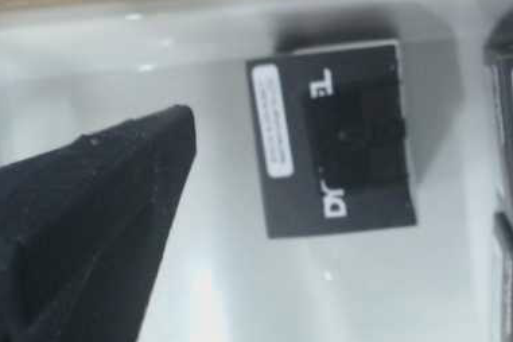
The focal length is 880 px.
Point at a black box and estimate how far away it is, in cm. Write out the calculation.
Pixel: (335, 138)
Endpoints: (321, 49), (341, 234)
Span in pixels = sqrt((341 - 321)^2 + (234 - 49)^2) = 186 px
Real span ≈ 5.7 cm
Depth = focal length * real span / span in pixels = 880 * 5.7 / 186 = 27.0 cm
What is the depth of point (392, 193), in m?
0.267
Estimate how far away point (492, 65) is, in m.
0.285
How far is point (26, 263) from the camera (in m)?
0.091
